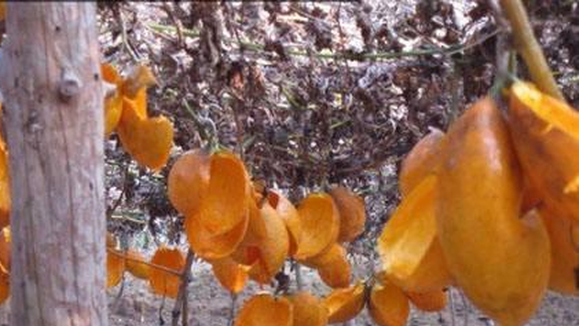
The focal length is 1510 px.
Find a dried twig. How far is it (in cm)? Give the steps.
Pixel: (146, 263)
Opposite edges: (107, 249), (183, 274)
Apparent span = √((183 - 107)² + (274 - 249)²) = 80 px
Actual span ≈ 13.6 cm
Distance from the camera = focal length · actual span / apparent span = 1510 · 13.6 / 80 = 256.7 cm
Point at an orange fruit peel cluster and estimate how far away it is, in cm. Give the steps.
Pixel: (136, 118)
Opposite edges: (107, 63), (157, 169)
Apparent span = √((157 - 107)² + (169 - 63)²) = 117 px
Actual span ≈ 14.7 cm
Distance from the camera = focal length · actual span / apparent span = 1510 · 14.7 / 117 = 189.7 cm
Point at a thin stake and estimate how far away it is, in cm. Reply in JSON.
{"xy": [464, 325], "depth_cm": 498.6}
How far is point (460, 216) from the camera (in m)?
1.363
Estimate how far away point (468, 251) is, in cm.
136.4
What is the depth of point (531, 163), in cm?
136.6
